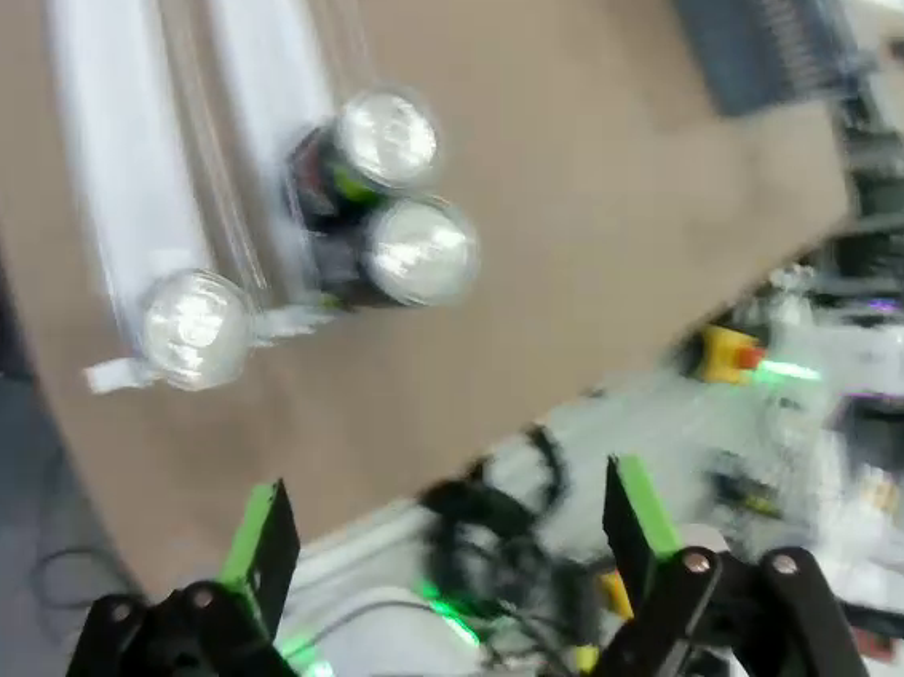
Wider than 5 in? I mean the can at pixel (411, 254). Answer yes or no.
no
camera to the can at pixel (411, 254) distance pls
Around 0.280 m.
